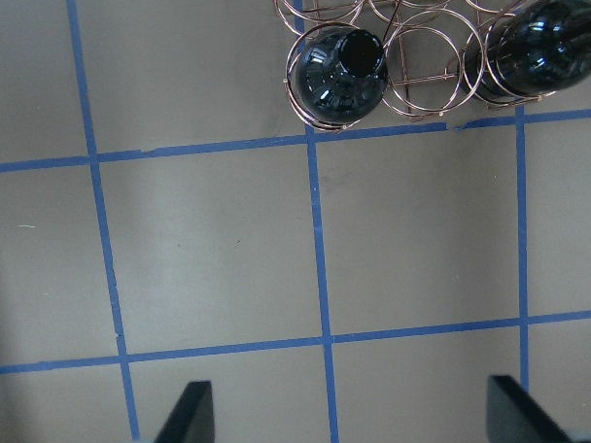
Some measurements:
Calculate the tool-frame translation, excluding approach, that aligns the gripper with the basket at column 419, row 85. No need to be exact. Move the gripper 10 centimeters right and 18 centimeters up.
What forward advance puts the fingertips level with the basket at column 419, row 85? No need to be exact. Around 36 centimeters to go.
